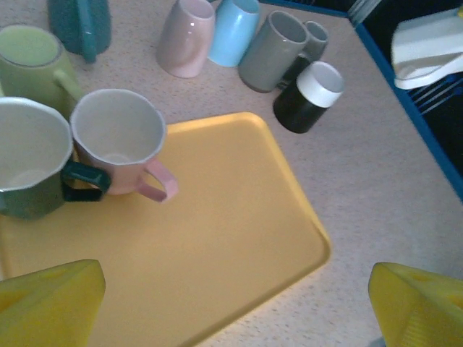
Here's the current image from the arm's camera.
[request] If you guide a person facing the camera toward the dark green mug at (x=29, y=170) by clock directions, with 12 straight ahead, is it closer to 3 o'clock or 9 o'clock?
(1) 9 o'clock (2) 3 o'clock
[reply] 2
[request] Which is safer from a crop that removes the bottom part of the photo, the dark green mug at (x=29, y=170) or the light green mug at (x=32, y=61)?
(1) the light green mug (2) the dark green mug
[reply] 1
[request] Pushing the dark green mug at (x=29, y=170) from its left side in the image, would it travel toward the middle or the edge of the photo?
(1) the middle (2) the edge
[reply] 1
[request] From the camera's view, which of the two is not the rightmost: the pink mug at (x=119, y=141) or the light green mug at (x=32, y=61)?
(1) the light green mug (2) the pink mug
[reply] 1
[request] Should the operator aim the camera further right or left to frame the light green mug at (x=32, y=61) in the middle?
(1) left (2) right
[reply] 1
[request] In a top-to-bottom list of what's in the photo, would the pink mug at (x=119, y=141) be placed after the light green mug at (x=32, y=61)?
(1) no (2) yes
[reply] 2
